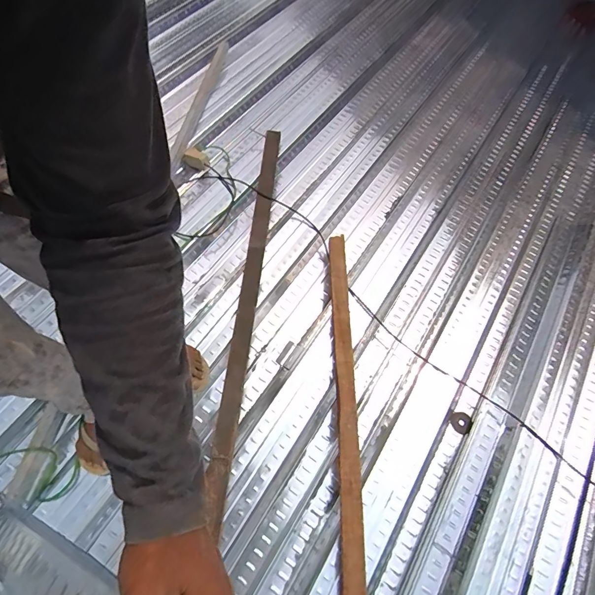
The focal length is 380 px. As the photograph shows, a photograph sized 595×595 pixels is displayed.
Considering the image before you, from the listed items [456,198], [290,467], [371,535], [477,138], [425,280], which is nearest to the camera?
[371,535]

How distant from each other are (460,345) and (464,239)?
19.33 inches

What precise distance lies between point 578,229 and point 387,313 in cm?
94.7

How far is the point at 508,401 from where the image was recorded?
1.243 metres

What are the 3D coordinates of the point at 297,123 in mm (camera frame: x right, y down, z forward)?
(1, -856, 1868)

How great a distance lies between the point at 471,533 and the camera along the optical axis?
106.0 cm

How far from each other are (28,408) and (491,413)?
142.0 cm

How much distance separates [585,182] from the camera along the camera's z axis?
5.606ft

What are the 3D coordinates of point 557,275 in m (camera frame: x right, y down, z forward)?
(0.998, -0.086, 1.457)

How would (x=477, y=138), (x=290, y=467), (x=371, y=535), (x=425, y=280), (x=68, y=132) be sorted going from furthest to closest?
(x=477, y=138), (x=425, y=280), (x=290, y=467), (x=371, y=535), (x=68, y=132)

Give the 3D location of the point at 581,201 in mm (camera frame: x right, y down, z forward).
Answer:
(1252, -422, 1676)

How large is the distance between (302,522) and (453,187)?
1.425m

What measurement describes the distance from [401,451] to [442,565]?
0.978 feet

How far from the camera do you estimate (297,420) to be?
113.6 centimetres

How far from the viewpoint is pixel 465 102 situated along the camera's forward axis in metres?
2.074

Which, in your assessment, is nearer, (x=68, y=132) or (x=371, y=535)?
(x=68, y=132)

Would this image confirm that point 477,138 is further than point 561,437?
Yes

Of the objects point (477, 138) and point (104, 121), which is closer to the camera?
point (104, 121)

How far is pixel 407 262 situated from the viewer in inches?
57.20

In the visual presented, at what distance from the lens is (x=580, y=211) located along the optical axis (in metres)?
1.634

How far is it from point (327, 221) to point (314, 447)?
0.830m

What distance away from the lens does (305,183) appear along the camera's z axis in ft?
5.415

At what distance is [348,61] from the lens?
2102mm
